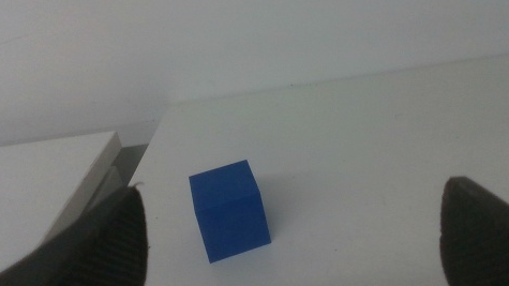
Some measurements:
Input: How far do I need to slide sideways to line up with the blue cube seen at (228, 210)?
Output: 4.0 cm left
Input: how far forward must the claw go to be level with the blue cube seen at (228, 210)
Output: 20.2 cm
